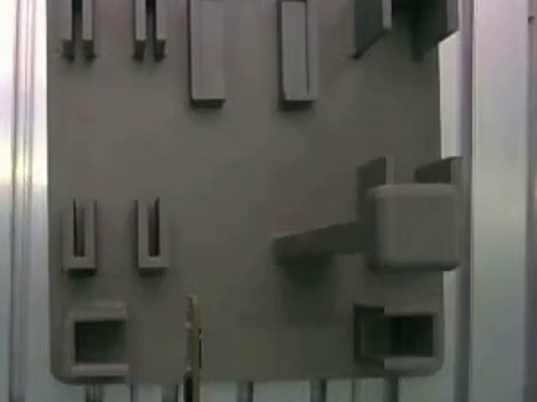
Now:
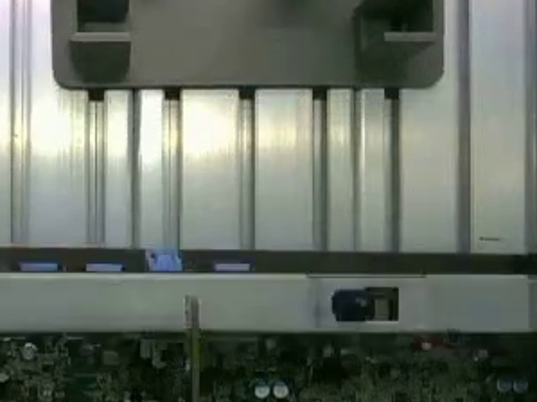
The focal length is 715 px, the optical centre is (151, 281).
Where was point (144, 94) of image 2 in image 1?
[142, 388]
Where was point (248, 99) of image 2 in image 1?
[246, 389]
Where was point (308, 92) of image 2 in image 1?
[306, 382]
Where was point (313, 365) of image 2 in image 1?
out of view
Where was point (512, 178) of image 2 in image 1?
out of view
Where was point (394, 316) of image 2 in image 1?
out of view
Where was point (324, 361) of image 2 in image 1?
out of view
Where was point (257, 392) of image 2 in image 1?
out of view
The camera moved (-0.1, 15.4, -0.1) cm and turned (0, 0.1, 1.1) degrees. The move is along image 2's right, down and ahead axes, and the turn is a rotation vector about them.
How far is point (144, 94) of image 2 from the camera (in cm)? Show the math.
In image 1: (142, 388)
Lens distortion: small
Corrected for the turn = (142, 388) rotated by (0, -0.1, -1.1) degrees = (143, 388)
Parallax in y = 388 − 94 = 294 px
Pixels from centre = 388 − 281 = 107 px
Depth = (focal length × move down − pixels from centre × move ahead) / parallax = (715 × 15.4 − 107 × (-0.1)) / 294 = (11011 − (-10.7)) / 294 = 11021.7 / 294 = 37.5 cm
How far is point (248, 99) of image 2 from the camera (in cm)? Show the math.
In image 1: (246, 389)
Lens distortion: small
Corrected for the turn = (246, 389) rotated by (0, -0.1, -1.1) degrees = (247, 387)
Parallax in y = 387 − 99 = 288 px
Pixels from centre = 387 − 281 = 106 px
Depth = (focal length × move down − pixels from centre × move ahead) / parallax = (715 × 15.4 − 106 × (-0.1)) / 288 = (11011 − (-10.6)) / 288 = 11021.6 / 288 = 38.3 cm
